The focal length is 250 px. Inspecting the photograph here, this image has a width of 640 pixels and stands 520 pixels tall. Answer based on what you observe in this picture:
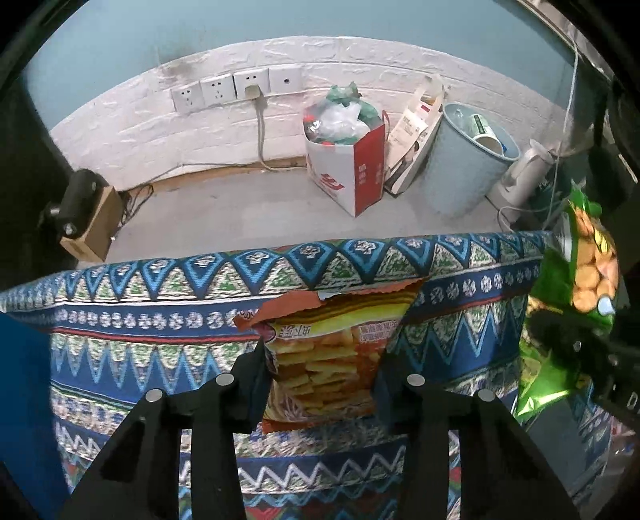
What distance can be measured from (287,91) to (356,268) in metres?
0.571

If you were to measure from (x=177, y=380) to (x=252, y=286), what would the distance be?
84 mm

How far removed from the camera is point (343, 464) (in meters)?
0.121

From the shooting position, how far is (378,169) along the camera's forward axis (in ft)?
1.739

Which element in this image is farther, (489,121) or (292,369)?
(489,121)

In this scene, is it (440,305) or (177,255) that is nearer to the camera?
(440,305)

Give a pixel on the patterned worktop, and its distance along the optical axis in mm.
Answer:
(160, 304), 140 mm

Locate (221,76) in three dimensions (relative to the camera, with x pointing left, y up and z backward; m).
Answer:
(0.233, 0.467, -0.420)

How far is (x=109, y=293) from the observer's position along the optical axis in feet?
0.448

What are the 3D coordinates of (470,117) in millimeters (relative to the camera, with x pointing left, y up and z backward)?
(-399, 402, -460)

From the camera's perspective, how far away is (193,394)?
72 millimetres

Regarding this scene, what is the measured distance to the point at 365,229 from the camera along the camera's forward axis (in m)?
0.638

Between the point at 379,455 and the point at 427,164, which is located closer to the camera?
the point at 379,455

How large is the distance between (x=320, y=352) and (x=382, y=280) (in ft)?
0.262

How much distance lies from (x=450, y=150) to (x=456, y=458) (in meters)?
0.617

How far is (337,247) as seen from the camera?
158 mm

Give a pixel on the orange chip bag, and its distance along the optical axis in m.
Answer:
[332,352], 0.086 m

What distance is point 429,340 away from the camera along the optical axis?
147 millimetres

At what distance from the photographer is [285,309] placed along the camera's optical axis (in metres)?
0.089
